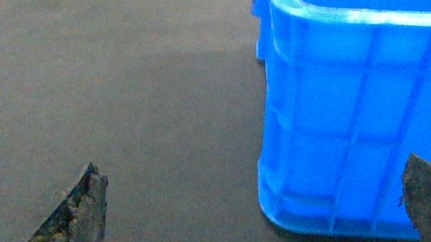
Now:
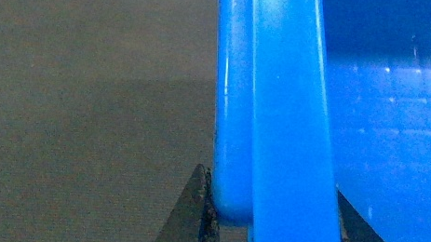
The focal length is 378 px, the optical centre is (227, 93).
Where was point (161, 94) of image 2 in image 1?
[193, 61]
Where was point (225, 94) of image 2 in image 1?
moved
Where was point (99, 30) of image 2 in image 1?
[141, 34]
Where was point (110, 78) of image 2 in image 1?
[152, 54]
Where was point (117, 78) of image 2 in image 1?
[158, 54]
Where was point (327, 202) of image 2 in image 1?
moved
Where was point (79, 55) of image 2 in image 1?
[127, 44]
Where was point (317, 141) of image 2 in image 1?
moved
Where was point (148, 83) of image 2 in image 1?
[182, 56]
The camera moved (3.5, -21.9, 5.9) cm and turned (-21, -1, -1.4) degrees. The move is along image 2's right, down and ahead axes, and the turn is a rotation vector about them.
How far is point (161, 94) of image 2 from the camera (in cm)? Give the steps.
Match in image 1: (193, 61)
Lens distortion: small
Without the rotation = (193, 61) rotated by (21, 1, 1.4) degrees = (199, -91)
Disparity in y = -91 - 94 = -185 px
Pixels from centre = -91 - 93 = -184 px
Depth = (focal length · move down - pixels from centre · move ahead) / disparity = (378 · (-21.9) - (-184) · 5.9) / (-185) = (-8278.2 - (-1085.6)) / (-185) = -7192.6 / (-185) = 38.9 cm
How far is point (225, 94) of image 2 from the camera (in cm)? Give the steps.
Match in image 1: it moved, so can't triangulate
Estimated depth ≈ 7.6 cm
